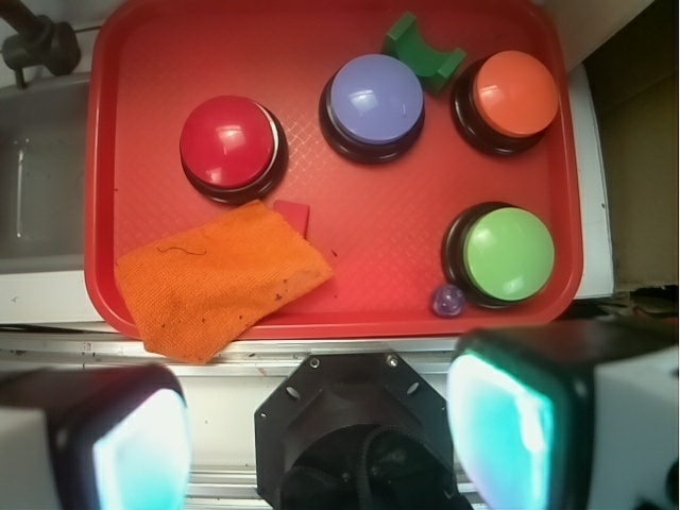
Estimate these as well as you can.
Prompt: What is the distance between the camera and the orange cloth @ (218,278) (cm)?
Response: 25.9

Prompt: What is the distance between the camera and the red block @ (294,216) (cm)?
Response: 28.4

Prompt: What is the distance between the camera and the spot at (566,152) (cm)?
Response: 28.4

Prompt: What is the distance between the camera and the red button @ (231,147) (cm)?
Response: 25.9

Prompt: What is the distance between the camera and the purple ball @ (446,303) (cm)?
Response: 27.3

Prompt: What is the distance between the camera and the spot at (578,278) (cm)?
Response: 27.8

